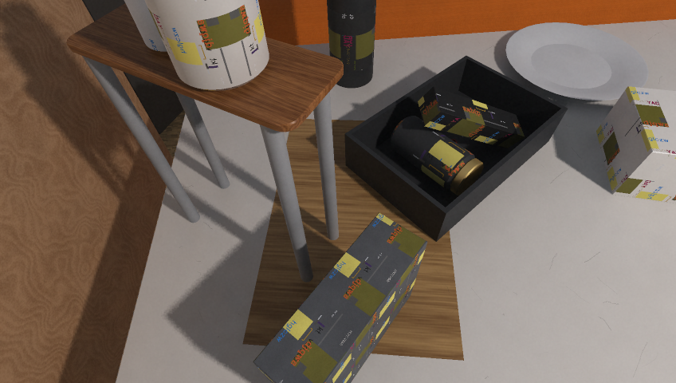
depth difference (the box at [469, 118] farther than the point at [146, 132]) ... 12.5 centimetres.
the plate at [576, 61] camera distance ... 79.3 centimetres.
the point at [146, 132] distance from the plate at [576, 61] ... 83.2 centimetres.
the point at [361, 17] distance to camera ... 65.4 centimetres.
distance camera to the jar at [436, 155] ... 57.1 centimetres.
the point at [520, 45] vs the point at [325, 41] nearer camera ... The point at [520, 45].
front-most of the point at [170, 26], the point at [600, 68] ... The point at [170, 26].
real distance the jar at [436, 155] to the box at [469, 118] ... 7.2 centimetres.
